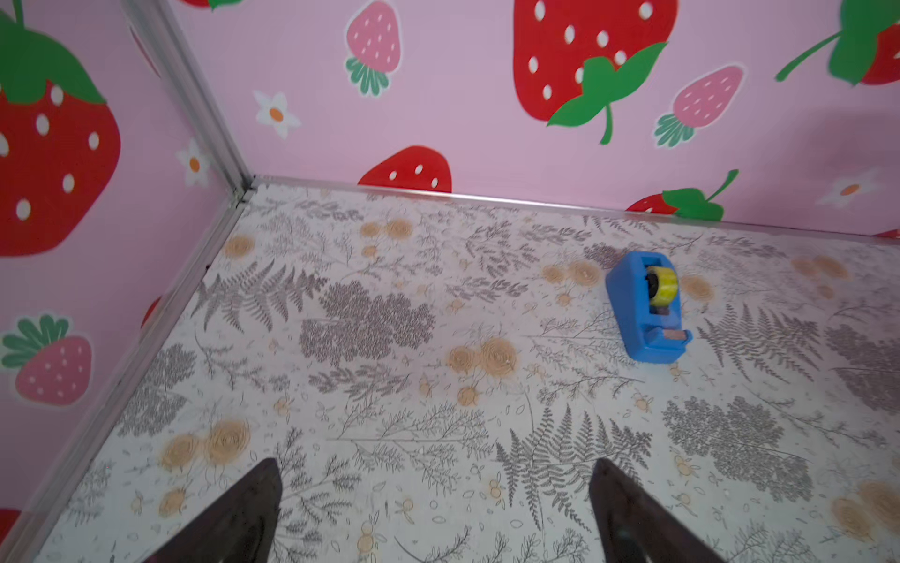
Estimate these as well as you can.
Please report the distance between the fingertips and the tape. I need it in cm. Digits only.
Answer: 34
